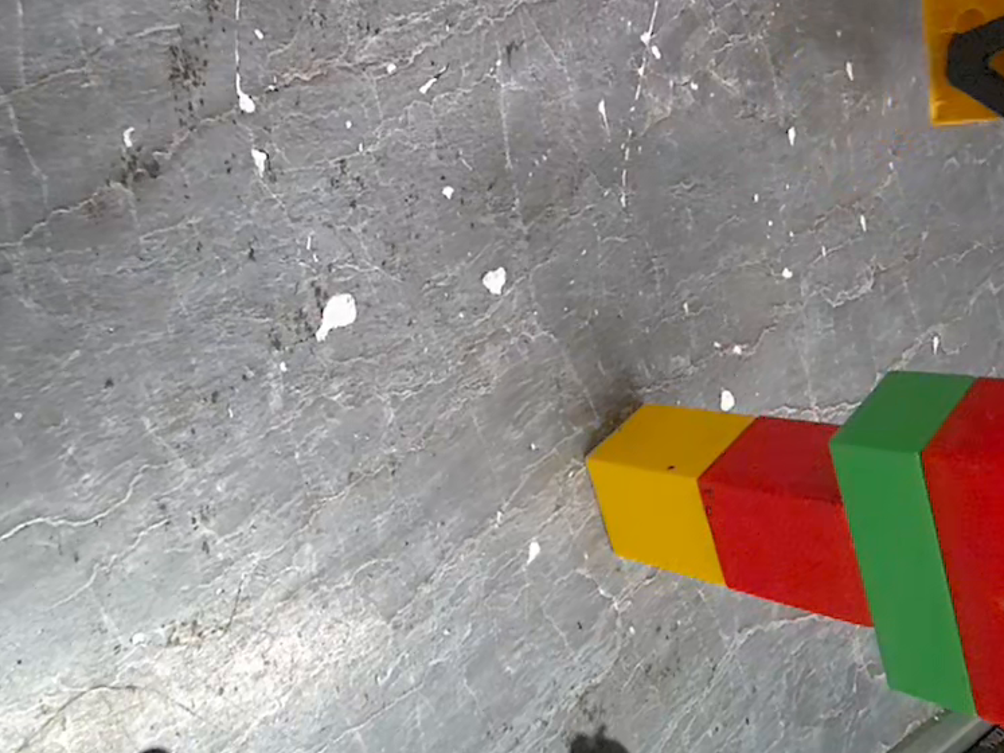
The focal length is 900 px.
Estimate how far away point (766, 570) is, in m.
0.23
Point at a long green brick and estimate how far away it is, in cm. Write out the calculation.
Pixel: (879, 443)
Endpoints: (901, 373), (904, 691)
Size in pixels = sqrt((904 - 901)^2 + (691 - 373)^2) = 318 px
Physical size ≈ 6.9 cm
Depth = focal length * physical size / size in pixels = 900 * 6.9 / 318 = 19.5 cm
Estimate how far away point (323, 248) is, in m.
0.21
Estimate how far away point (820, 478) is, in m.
0.21
